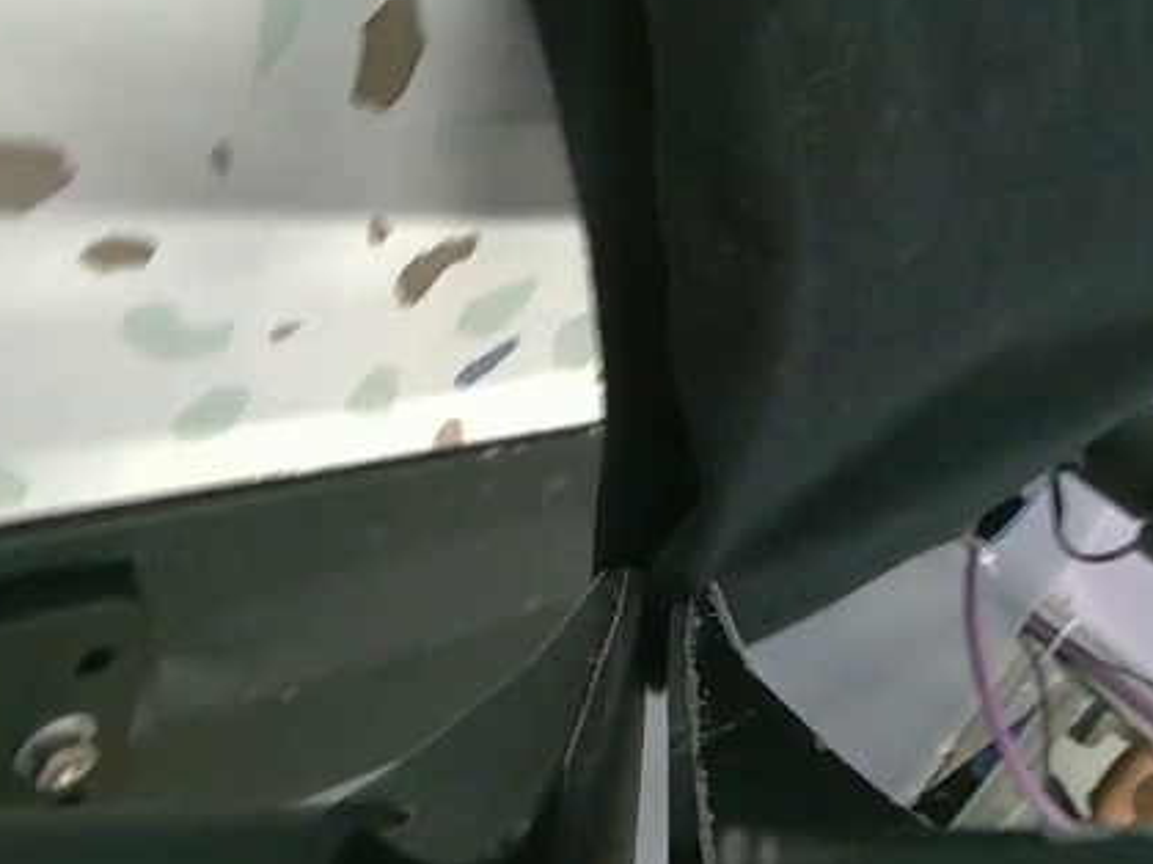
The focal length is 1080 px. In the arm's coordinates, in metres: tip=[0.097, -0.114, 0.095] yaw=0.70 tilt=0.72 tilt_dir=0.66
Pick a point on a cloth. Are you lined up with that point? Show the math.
Cloth: at (945, 174)
Going straight down, the gripper lands at: (331, 248)
Offset right in the picture ≈ 0.112 m
Offset up in the picture ≈ -0.010 m, ignoring height (the point only appears above the landing spot because of the viewpoint)
Picture right, in the arm's axes = (cos(yaw), sin(yaw)) = (cos(0.70), sin(0.70)) = (0.765, 0.644)
Picture up, in the arm's axes = (-sin(yaw), cos(yaw)) = (-0.644, 0.765)
Move = offset right · picture right + offset up · picture up = 0.112 · (0.765, 0.644) + (-0.010) · (-0.644, 0.765) = (0.092, 0.064) m
Goal = tip + move = (0.097, -0.114) + (0.092, 0.064) = (0.189, -0.050) m
Length of the move = √(0.092² + 0.064²) = 0.112 m
Lined up (within 0.02 m)? 0.112 ≥ 0.02, so no
